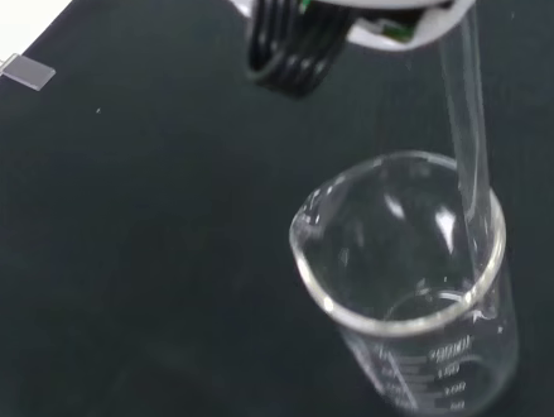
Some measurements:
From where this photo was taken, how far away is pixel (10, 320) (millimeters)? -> 413
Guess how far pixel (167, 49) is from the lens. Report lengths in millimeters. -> 497
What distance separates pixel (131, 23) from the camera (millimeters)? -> 524
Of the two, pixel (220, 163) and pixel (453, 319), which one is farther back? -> pixel (220, 163)
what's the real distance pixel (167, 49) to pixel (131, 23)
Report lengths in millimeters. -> 44
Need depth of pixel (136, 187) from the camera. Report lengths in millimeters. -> 438
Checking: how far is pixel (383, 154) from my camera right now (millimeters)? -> 397
